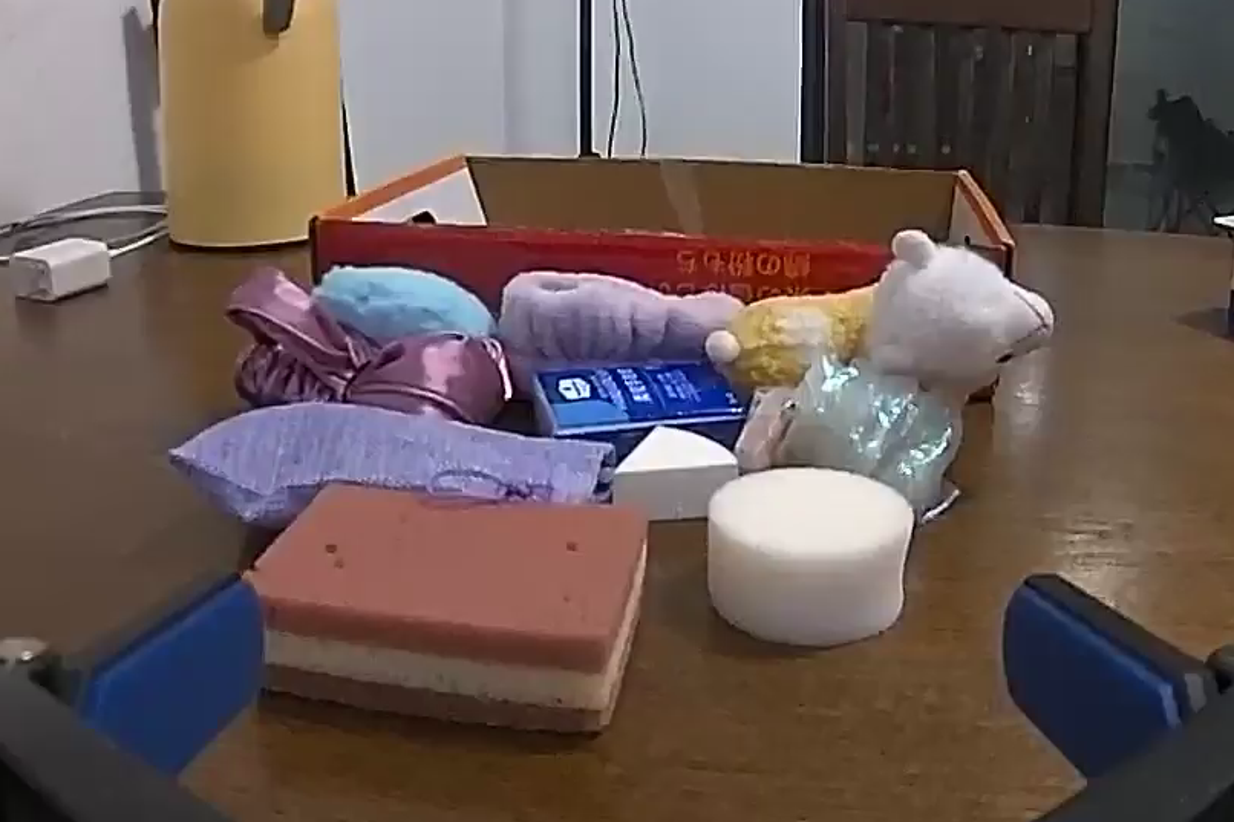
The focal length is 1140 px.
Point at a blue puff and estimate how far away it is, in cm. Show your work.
Location: (383, 305)
Edge pixels: (319, 304), (483, 304)
Apparent size = 483 - 319 = 164 px
True size ≈ 6.8 cm
Depth = focal length * true size / apparent size = 1140 * 6.8 / 164 = 47.3 cm
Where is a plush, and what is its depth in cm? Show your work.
Location: (553, 319)
Edge pixels: (498, 317), (734, 317)
Apparent size = 734 - 498 = 236 px
True size ≈ 9.8 cm
Depth = focal length * true size / apparent size = 1140 * 9.8 / 236 = 47.3 cm
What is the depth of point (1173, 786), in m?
0.068
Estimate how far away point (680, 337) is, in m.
0.464
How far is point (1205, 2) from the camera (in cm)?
208.9
